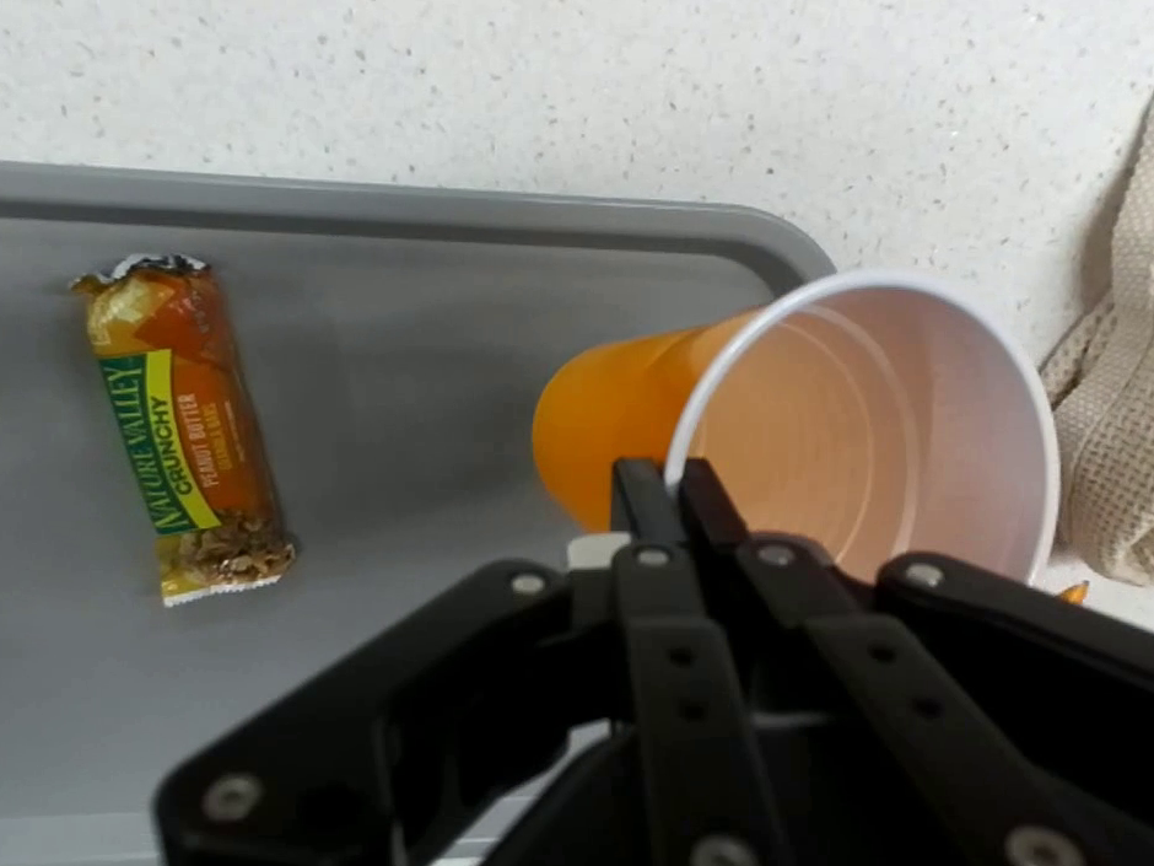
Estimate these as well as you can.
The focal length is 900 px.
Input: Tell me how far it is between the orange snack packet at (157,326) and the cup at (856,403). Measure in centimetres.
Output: They're about 20.9 centimetres apart.
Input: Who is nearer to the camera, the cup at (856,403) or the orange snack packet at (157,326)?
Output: The cup is closer to the camera.
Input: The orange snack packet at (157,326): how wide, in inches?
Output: It's about 1.7 inches across.
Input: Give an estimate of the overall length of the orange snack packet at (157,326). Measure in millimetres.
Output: close to 122 millimetres
